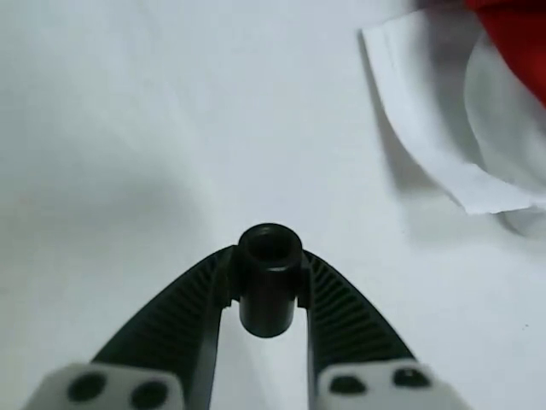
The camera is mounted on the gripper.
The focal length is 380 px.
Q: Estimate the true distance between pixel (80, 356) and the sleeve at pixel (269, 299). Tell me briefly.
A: Around 148mm.
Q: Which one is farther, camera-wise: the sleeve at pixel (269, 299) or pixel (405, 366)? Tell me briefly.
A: Probably the sleeve at pixel (269, 299).
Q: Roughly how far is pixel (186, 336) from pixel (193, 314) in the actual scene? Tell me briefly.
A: Looks like 8mm.
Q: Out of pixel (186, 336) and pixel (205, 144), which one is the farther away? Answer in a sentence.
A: The more distant is pixel (205, 144).
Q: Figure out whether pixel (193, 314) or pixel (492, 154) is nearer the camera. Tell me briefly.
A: Should be pixel (193, 314).
